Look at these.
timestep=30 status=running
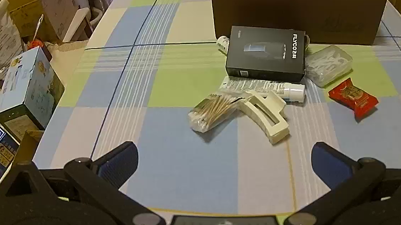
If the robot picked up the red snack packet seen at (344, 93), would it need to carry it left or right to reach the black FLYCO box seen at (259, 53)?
left
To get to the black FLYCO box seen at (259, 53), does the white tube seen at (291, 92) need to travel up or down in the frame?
up
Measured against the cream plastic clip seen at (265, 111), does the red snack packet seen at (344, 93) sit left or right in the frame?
right
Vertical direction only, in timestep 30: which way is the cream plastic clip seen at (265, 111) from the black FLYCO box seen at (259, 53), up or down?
down
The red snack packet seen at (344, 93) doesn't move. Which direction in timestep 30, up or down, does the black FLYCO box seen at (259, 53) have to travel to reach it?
down
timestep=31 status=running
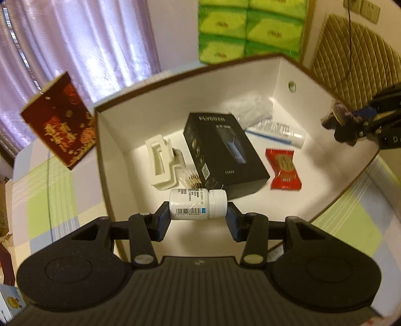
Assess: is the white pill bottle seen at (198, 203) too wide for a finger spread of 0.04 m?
nope
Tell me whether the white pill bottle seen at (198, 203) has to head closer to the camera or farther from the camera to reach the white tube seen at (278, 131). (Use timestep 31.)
farther
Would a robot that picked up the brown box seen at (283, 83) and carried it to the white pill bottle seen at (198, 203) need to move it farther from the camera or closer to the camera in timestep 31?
closer
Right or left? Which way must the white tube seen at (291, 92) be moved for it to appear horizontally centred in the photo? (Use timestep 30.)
left
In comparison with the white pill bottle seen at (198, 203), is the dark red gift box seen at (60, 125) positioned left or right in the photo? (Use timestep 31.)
left
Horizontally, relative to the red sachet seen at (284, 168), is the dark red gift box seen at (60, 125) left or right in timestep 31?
left
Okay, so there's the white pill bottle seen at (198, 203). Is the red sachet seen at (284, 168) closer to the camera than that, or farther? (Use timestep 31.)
farther
